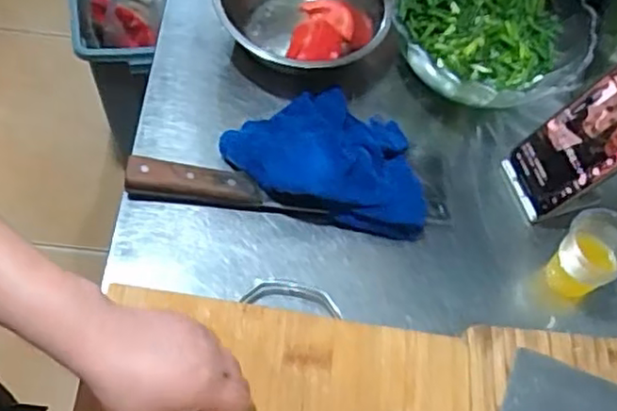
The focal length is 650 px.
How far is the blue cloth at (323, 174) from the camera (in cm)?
58.4
